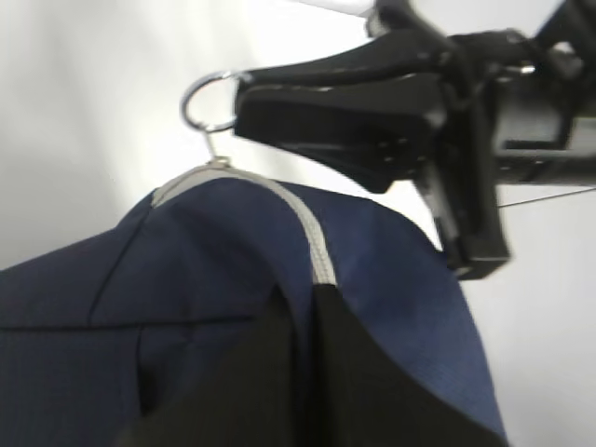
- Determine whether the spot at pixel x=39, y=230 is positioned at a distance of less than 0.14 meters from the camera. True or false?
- false
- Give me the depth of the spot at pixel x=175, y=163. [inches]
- around 14.6 inches
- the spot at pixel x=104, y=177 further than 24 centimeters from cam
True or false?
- true
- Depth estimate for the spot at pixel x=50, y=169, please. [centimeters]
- around 29.9 centimeters
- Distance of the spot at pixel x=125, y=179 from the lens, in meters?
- around 0.336 meters
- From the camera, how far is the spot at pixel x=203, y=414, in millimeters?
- around 62 millimeters
